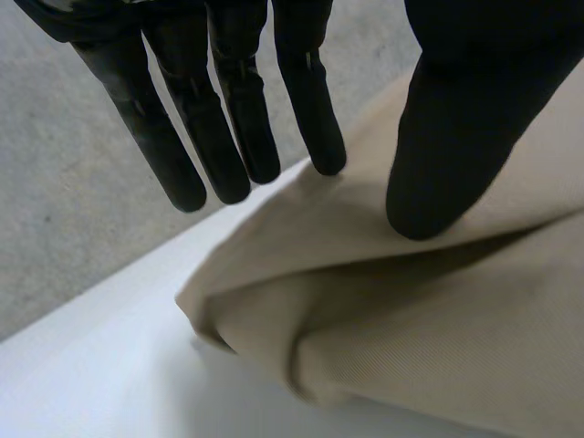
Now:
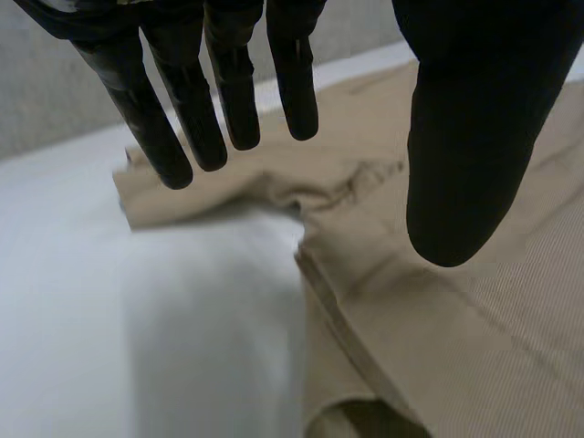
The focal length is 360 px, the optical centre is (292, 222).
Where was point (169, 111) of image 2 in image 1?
[175, 238]
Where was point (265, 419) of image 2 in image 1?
out of view
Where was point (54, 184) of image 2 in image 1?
[27, 387]
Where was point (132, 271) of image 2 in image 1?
out of view
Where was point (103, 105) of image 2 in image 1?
[92, 252]
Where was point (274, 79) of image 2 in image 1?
[288, 169]
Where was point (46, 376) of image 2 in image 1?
out of view
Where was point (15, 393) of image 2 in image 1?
out of view
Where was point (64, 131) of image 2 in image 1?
[46, 300]
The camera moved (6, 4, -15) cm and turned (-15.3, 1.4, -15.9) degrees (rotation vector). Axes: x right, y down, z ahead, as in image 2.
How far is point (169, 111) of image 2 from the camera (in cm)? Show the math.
In image 1: (175, 238)
Lens distortion: small
With the camera's turn undone = (175, 238) rotated by (15.3, -1.4, 15.9) degrees = (175, 105)
Disparity in x = 175 − 169 = 6 px, too small to triangulate
Depth ≈ 62.7 cm
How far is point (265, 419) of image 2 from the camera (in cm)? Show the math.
In image 1: out of view, so can't triangulate
Depth ≈ 22.9 cm
